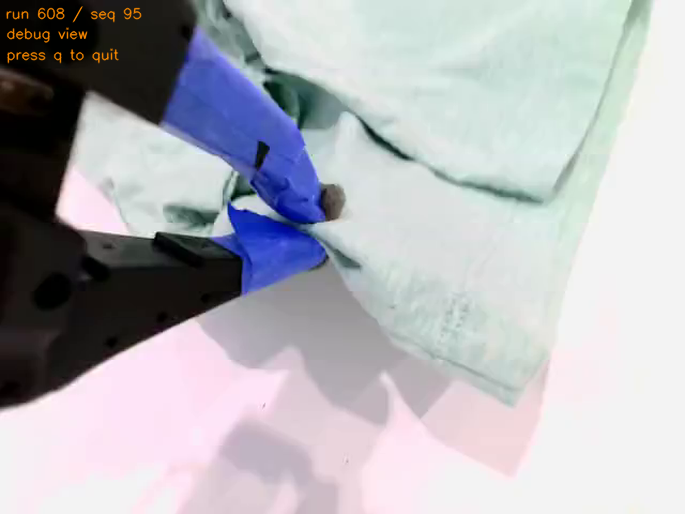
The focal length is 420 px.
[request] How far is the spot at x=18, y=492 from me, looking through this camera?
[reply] Maybe 25.0 cm.
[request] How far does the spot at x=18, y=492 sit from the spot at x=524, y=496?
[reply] Straight line: 28.2 cm.
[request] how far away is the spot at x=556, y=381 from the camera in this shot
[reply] Roughly 16.1 cm from the viewpoint.
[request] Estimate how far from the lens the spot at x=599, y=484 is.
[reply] 14.9 cm or so.
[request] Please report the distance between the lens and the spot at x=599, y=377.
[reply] Somewhere near 15.6 cm.
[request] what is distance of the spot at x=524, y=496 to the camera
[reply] I'd estimate 15.7 cm.
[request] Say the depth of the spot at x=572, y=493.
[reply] The depth is 15.2 cm.
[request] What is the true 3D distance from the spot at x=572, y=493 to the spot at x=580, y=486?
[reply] The distance is about 0.4 cm.
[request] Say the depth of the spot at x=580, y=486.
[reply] It's 15.1 cm away.
